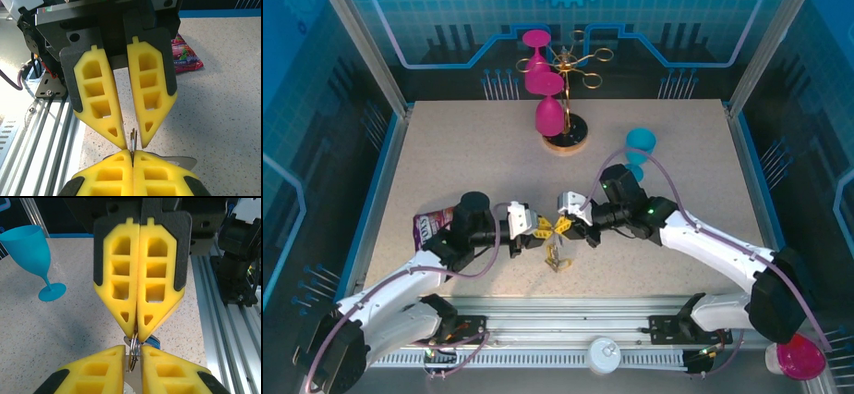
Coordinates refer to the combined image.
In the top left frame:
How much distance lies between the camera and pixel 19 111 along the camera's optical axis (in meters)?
0.34

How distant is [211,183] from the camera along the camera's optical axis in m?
0.25

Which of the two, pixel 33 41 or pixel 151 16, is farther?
pixel 33 41

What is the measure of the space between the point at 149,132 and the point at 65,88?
1.028 feet

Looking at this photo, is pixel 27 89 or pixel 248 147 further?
pixel 27 89

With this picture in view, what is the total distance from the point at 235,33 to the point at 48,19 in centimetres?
56.4

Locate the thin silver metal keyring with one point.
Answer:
[133, 134]

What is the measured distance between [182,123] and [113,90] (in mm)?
253

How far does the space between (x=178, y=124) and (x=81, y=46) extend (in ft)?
0.86

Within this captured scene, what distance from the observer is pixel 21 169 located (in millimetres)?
269

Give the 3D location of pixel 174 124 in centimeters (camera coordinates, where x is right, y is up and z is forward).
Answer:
(8.6, -4.9, 31.4)

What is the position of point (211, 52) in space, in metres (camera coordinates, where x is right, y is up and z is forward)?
(0.222, 0.130, 0.437)

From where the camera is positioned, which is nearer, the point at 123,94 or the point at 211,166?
the point at 211,166

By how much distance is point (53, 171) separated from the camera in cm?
26.9

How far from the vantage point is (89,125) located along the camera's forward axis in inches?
3.71

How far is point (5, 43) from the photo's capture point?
0.48 metres

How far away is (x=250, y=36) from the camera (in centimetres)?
47.6

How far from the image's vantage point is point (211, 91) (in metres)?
0.36
